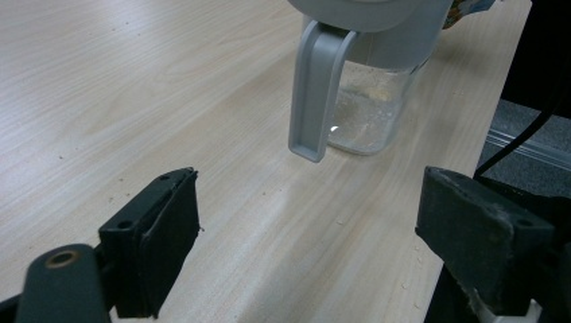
**camera to the jar near [371, 101] distance pls
Give it in centimeters. Tell me briefly.**
Around 17.2 centimeters.

**ok so the spot at [88, 146] and the spot at [115, 37], which one is further away from the camera in this shot
Tell me briefly.**
Looks like the spot at [115, 37].

**Estimate how far from the lens the spot at [336, 160] is. Give it in centimeters. Answer in a sentence.**
It's roughly 20.0 centimeters from the lens.

**Determine whether the spot at [23, 89] is positioned at a distance of less than 10 centimeters from the camera.**
No.

**Estimate the distance that separates the spot at [494, 295] and the jar near [371, 101]. Give it in centimeters. Answer in a sentence.**
I get 12.3 centimeters.

**Identify the one closer to the camera: the spot at [251, 86] or the spot at [299, 74]. Answer in a sentence.**
The closer one is the spot at [299, 74].

**Using depth, how far is the spot at [88, 146] from the spot at [251, 86] (centimeters)? Answer in a sentence.**
My estimate is 13.1 centimeters.

